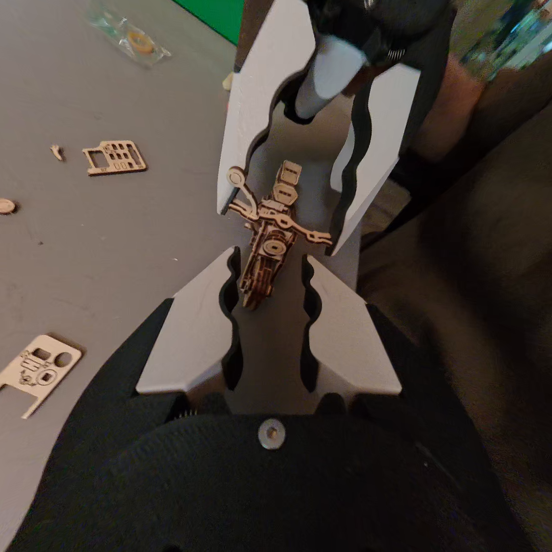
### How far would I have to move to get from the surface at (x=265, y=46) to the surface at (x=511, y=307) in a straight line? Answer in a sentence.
The surface at (x=265, y=46) and the surface at (x=511, y=307) are 20.1 cm apart.

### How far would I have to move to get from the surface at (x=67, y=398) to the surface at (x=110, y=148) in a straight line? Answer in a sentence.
The surface at (x=67, y=398) and the surface at (x=110, y=148) are 16.7 cm apart.

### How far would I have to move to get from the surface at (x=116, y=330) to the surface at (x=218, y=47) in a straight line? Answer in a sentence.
The surface at (x=116, y=330) and the surface at (x=218, y=47) are 34.8 cm apart.

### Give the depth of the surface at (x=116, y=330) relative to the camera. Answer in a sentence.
The z-distance from the camera to the surface at (x=116, y=330) is 13.4 cm.

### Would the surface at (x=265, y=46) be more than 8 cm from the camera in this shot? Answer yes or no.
Yes

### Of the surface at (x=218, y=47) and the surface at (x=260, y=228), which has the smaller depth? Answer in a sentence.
The nearer to the camera, of the surface at (x=218, y=47) and the surface at (x=260, y=228), is the surface at (x=260, y=228).

